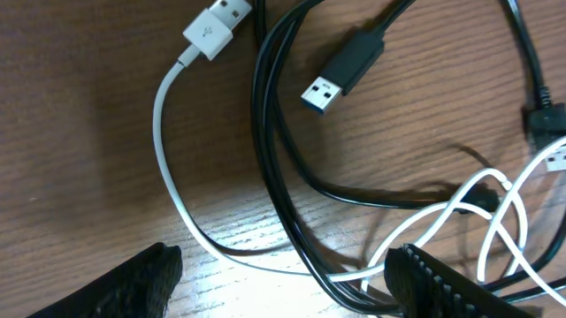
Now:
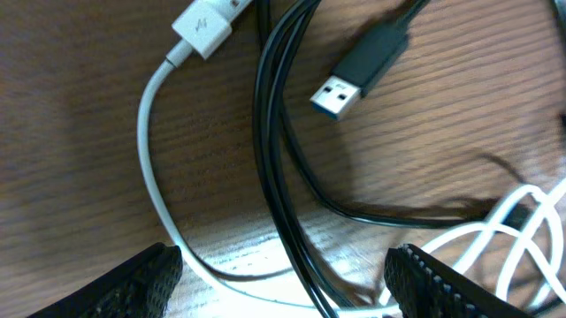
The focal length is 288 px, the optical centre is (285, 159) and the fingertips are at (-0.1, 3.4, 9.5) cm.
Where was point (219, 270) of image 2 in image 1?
[222, 245]
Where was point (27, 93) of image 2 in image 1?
[60, 89]
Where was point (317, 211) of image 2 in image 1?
[307, 193]
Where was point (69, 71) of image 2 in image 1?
[96, 72]
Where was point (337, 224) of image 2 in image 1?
[325, 205]
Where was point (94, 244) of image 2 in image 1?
[113, 220]
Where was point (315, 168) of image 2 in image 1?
[306, 156]
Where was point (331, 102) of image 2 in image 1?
[318, 99]
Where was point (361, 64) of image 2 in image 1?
[343, 67]
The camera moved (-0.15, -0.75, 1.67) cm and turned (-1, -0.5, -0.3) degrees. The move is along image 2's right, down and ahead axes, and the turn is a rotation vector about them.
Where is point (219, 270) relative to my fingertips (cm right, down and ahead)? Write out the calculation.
Same point in image 1: (222, 245)
Lens distortion: small
Without the rotation = (222, 245) rotated by (1, 0.5, 0.3) degrees = (225, 239)
Shift in y = 239 − 270 = -31 px
Pixels from centre = 239 − 159 = 80 px
Depth = (focal length × move down − pixels from centre × move ahead) / shift = (288 × (-0.75) − 80 × 1.67) / (-31) = (-216 − 133.6) / (-31) = -349.6 / (-31) = 11.3 cm
Right of the camera = (x − centre x) × depth / focal length = (219 − 285) × 11.3 / 288 = -2.6 cm
Down from the camera = (y − centre y) × depth / focal length = (270 − 159) × 11.3 / 288 = 4.4 cm
Offset = (right, down, depth) − fingertips = (-2.6, 4.4, 11.3) − (-0.1, 3.4, 9.5) = (-2.5, 1.0, 1.8) cm
Between the fingers? maybe
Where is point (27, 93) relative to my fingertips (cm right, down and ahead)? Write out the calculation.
Same point in image 1: (60, 89)
Lens distortion: small
Without the rotation = (60, 89) rotated by (1, 0.5, 0.3) degrees = (63, 83)
Shift in x = 63 − 27 = 36 px
Pixels from centre = 63 − 285 = -222 px
Depth = (focal length × move right − pixels from centre × move ahead) / shift = (288 × (-0.15) − (-222) × 1.67) / 36 = (-43.2 − (-370.74)) / 36 = 327.54 / 36 = 9.1 cm
Right of the camera = (x − centre x) × depth / focal length = (27 − 285) × 9.1 / 288 = -8.2 cm
Down from the camera = (y − centre y) × depth / focal length = (93 − 159) × 9.1 / 288 = -2.1 cm
Offset = (right, down, depth) − fingertips = (-8.2, -2.1, 9.1) − (-0.1, 3.4, 9.5) = (-8.1, -5.5, -0.4) cm
Between the fingers? no
